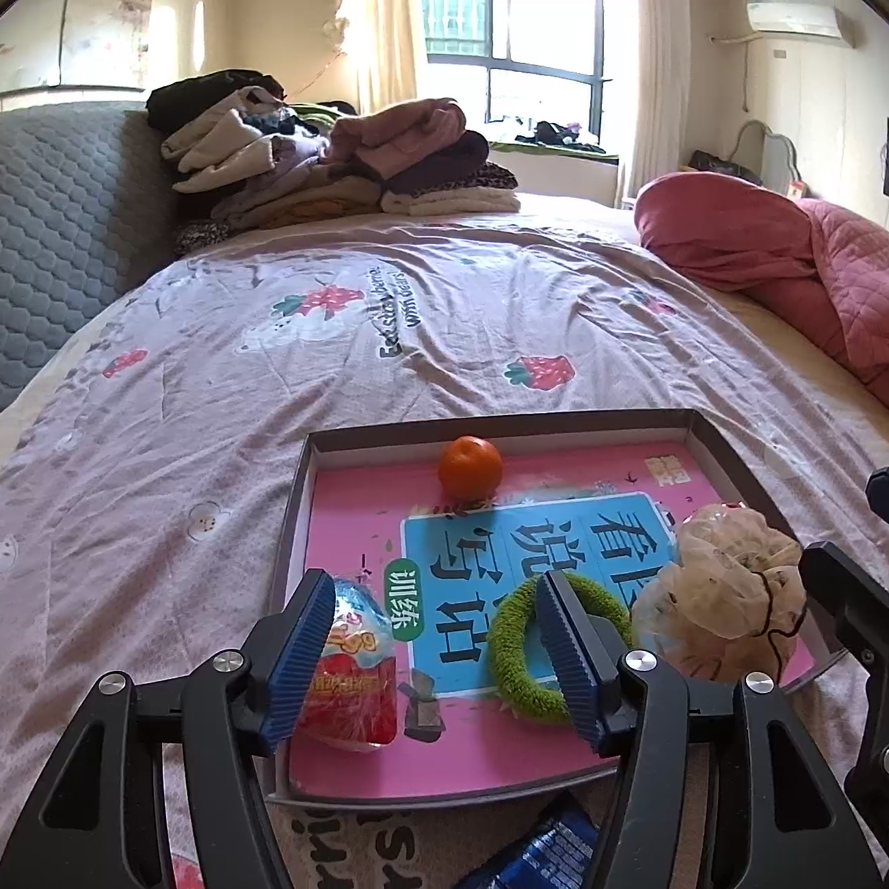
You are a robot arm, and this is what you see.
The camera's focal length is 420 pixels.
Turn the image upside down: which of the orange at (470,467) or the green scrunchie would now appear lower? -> the orange
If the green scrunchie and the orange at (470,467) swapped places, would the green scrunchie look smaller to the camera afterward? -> yes
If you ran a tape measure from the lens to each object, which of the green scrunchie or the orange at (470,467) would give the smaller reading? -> the green scrunchie
